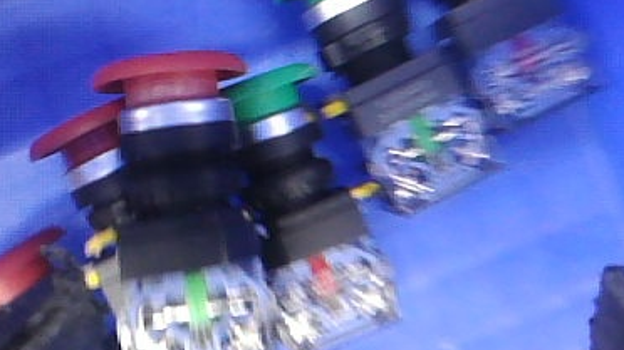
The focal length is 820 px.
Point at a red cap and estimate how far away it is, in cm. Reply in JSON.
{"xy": [185, 74], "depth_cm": 19.9}
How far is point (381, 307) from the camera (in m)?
0.227
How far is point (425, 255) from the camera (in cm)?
25.5
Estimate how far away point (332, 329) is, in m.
0.224
